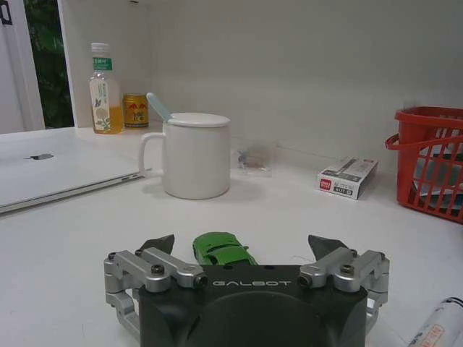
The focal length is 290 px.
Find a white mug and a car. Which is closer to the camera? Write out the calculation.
White mug: at (194, 155), depth ≈ 33.5 cm
Car: at (222, 250), depth ≈ 20.9 cm
Compare the depths: 20.9 < 33.5
Answer: car
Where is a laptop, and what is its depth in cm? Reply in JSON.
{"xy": [58, 166], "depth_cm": 41.1}
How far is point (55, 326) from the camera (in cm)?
17.2
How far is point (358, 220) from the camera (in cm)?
32.0
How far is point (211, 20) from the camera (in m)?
0.678
